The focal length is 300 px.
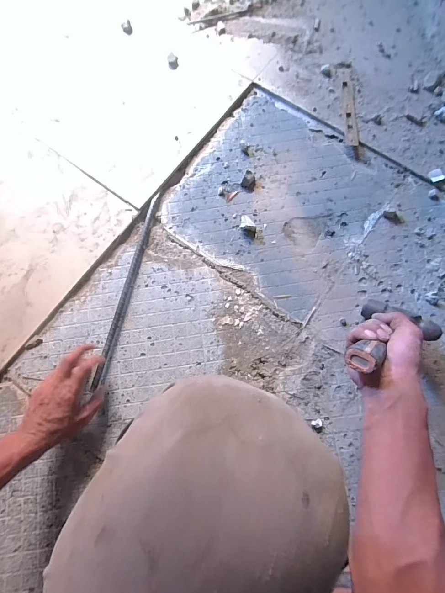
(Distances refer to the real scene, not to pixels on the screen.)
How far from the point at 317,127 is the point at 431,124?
0.233 metres

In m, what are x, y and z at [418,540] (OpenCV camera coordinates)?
(0.171, 0.213, 0.267)

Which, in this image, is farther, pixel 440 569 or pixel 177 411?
pixel 440 569

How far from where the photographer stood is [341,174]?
24.80 inches

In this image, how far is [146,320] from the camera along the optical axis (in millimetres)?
575

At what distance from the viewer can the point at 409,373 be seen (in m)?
0.336

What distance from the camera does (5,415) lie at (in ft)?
1.769

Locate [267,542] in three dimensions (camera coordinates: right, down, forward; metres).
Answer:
(0.017, 0.093, 0.116)

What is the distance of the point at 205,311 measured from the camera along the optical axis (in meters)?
0.574

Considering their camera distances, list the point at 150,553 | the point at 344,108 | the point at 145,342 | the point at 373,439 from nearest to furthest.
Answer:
1. the point at 150,553
2. the point at 373,439
3. the point at 145,342
4. the point at 344,108

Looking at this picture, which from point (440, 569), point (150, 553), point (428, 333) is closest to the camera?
point (150, 553)

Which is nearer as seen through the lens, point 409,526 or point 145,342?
point 409,526

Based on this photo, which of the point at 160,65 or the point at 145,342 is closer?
the point at 145,342

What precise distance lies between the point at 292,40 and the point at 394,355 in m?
0.732

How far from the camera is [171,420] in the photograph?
0.144 m

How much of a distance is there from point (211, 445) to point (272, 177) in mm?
600

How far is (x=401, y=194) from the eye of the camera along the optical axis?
61.3 cm

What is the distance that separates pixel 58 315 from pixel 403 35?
966mm

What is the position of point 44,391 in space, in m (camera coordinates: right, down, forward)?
(-0.276, 0.147, 0.472)

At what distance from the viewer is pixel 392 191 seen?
0.615 meters

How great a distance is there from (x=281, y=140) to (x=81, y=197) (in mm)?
437

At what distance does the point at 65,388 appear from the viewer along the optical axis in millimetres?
466

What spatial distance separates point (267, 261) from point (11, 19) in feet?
2.845
